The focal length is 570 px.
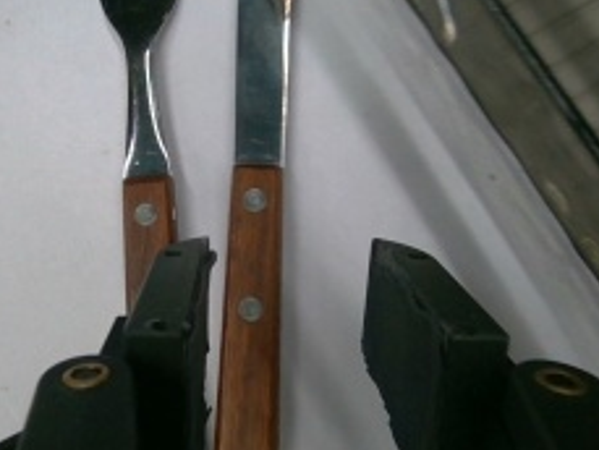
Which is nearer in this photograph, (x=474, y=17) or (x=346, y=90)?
(x=474, y=17)

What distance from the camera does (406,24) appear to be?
161mm

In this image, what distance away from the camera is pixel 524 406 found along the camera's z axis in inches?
2.63

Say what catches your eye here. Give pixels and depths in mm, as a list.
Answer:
- knife (255, 252): 139 mm

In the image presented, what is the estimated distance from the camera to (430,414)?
0.243 ft

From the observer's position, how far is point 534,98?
0.436ft

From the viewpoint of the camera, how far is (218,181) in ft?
0.497

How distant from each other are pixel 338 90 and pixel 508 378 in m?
0.103

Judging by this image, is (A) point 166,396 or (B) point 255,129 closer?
(A) point 166,396

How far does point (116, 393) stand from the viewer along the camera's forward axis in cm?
6.2

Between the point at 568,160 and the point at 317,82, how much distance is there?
2.53 inches

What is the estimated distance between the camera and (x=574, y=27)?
16.4 centimetres

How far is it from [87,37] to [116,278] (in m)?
0.070

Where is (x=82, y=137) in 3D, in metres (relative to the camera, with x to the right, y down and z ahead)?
(-0.060, -0.024, 0.152)

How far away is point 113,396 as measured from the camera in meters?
0.062

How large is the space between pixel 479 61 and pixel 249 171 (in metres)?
0.062

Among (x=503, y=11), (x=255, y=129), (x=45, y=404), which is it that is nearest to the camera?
(x=45, y=404)

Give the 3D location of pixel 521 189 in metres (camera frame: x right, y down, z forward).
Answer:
(0.056, -0.009, 0.154)
